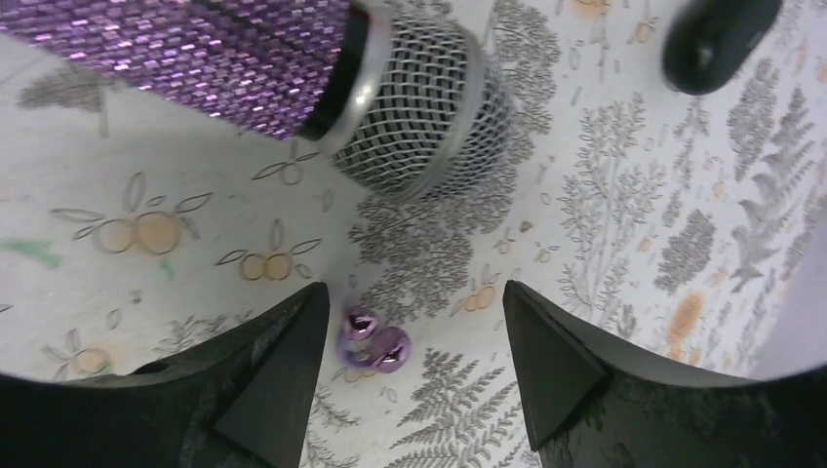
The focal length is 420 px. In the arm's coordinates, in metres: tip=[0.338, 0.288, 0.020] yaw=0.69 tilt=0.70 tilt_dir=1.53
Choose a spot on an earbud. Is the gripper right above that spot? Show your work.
Earbud: at (388, 348)
Where the gripper would land: (392, 271)
Gap right in the picture ≈ -0.005 m
Gap up in the picture ≈ -0.031 m
Picture right, in the arm's axes = (cos(yaw), sin(yaw)) = (cos(0.69), sin(0.69)) = (0.771, 0.637)
Picture up, in the arm's axes = (-sin(yaw), cos(yaw)) = (-0.637, 0.771)
Move = gap right × picture right + gap up × picture up = -0.005 × (0.771, 0.637) + (-0.031) × (-0.637, 0.771) = (0.016, -0.027) m
New position = tip + move = (0.338, 0.288) + (0.016, -0.027) = (0.354, 0.261) m
Distance to move = √(0.016² + (-0.027)²) = 0.031 m
Lined up (within 0.02 m)? 0.031 ≥ 0.02, so no
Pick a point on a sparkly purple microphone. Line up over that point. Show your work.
Sparkly purple microphone: at (366, 78)
Where the gripper would land: (392, 271)
Gap right in the picture ≈ -0.026 m
Gap up in the picture ≈ 0.071 m
Picture right, in the arm's axes = (cos(yaw), sin(yaw)) = (cos(0.69), sin(0.69)) = (0.771, 0.637)
Picture up, in the arm's axes = (-sin(yaw), cos(yaw)) = (-0.637, 0.771)
Move = gap right × picture right + gap up × picture up = -0.026 × (0.771, 0.637) + 0.071 × (-0.637, 0.771) = (-0.065, 0.038) m
New position = tip + move = (0.338, 0.288) + (-0.065, 0.038) = (0.273, 0.326) m
Distance to move = √((-0.065)² + 0.038²) = 0.075 m
Already lined up (within 0.02 m)? 0.075 ≥ 0.02, so no
